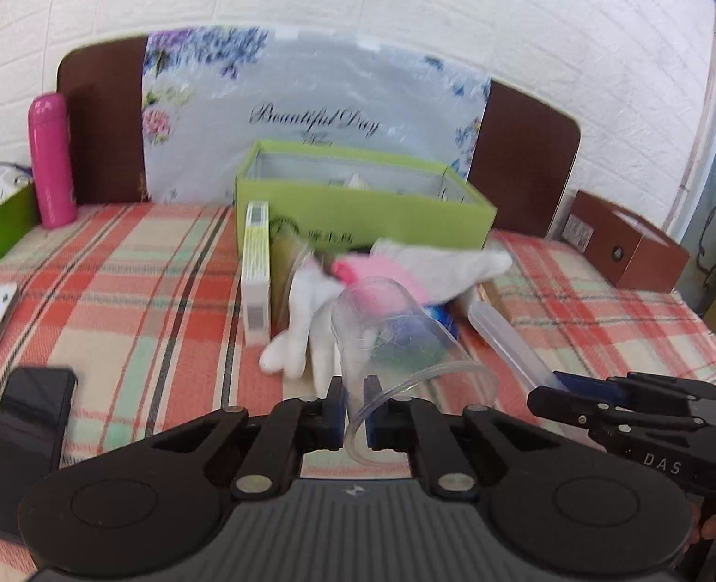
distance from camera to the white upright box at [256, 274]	9.1 inches.
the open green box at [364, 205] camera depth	13.2 inches.
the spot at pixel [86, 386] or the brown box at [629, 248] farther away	The brown box at [629, 248].
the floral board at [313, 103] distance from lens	15.9 inches.
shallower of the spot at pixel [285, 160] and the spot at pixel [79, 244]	The spot at pixel [79, 244].
